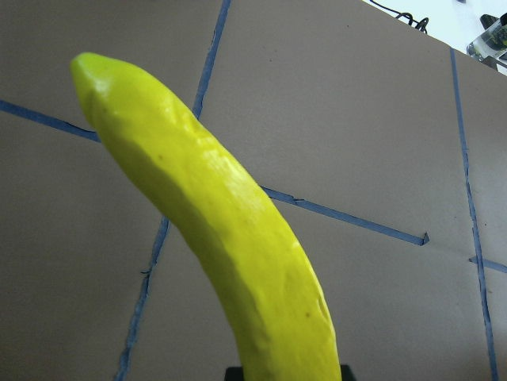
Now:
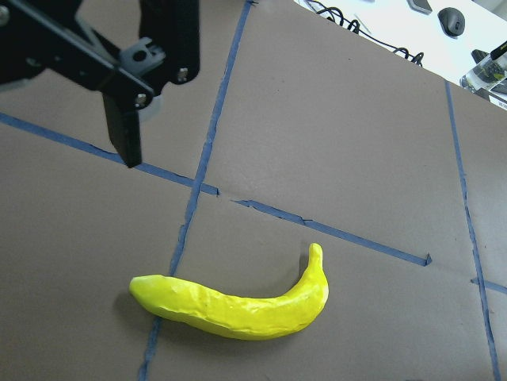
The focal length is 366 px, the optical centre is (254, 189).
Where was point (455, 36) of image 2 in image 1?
[463, 1]
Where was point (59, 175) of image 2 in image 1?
[32, 156]
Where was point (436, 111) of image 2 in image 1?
[440, 81]
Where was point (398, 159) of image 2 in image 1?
[397, 133]
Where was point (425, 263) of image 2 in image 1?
[421, 243]
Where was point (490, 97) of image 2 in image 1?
[498, 65]
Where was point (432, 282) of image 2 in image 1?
[429, 262]
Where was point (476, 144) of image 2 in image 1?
[480, 116]
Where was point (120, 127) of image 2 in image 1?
moved
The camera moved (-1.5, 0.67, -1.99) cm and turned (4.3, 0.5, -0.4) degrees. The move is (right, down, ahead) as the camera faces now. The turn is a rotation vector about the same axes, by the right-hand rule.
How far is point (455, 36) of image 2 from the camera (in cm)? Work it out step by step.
Match in image 1: (463, 1)
Lens distortion: small
With the camera's turn undone = (463, 1) rotated by (-4.3, -0.5, 0.4) degrees = (453, 37)
Parallax in x = 453 − 455 = -2 px, too small to triangulate
Depth ≈ 101.4 cm
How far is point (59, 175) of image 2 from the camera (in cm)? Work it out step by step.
Match in image 1: (32, 156)
Lens distortion: small
With the camera's turn undone = (32, 156) rotated by (-4.3, -0.5, 0.4) degrees = (29, 182)
Parallax in x = 29 − 59 = -30 px
Pixels from centre = 29 − 254 = -225 px
Depth = (focal length × move right − pixels from centre × move ahead) / parallax = (366 × (-1.5) − (-225) × (-1.99)) / (-30) = (-549 − 447.75) / (-30) = -996.75 / (-30) = 33.2 cm
